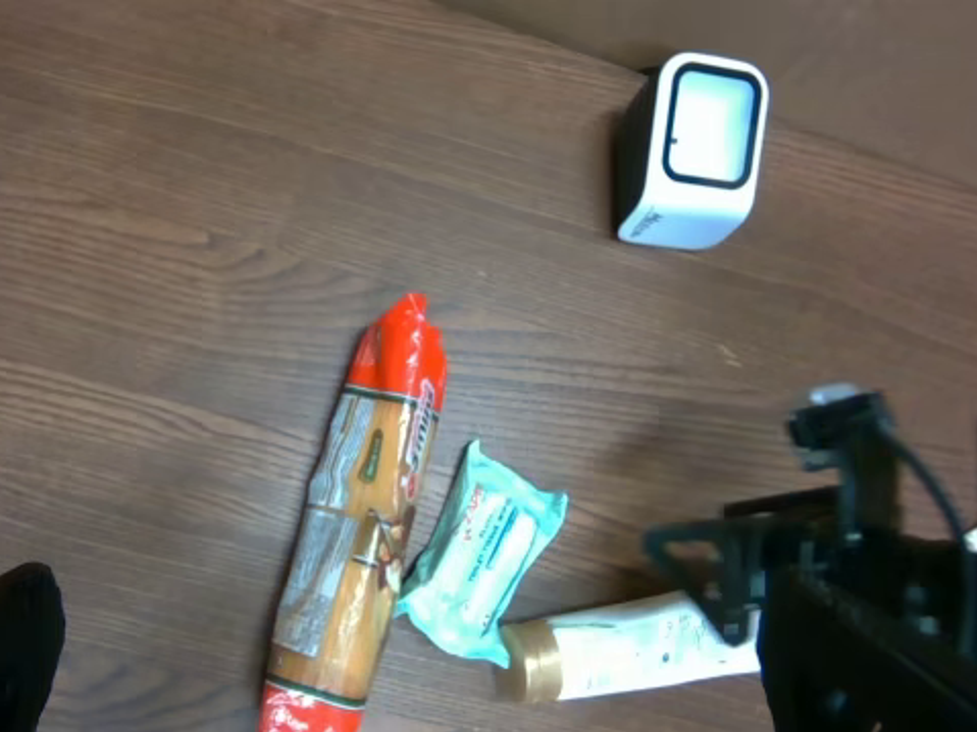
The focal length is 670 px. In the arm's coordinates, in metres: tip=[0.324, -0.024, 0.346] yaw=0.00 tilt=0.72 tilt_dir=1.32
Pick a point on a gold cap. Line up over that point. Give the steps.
Gold cap: at (531, 680)
Spot straight below the gripper: (282, 546)
Offset right in the picture ≈ 0.154 m
Offset up in the picture ≈ -0.079 m
Picture right, in the arm's axes = (cos(yaw), sin(yaw)) = (cos(0.00), sin(0.00)) = (1.000, 0.000)
Picture up, in the arm's axes = (-sin(yaw), cos(yaw)) = (0.000, 1.000)
Move = offset right * picture right + offset up * picture up = 0.154 * (1.000, 0.000) + (-0.079) * (0.000, 1.000) = (0.154, -0.079) m
Goal = tip + move = (0.324, -0.024) + (0.154, -0.079) = (0.478, -0.103) m
Length of the move = sqrt(0.154^2 + (-0.079)^2) = 0.173 m
Lined up before moving (within 0.02 m)? 0.173 >= 0.02, so no
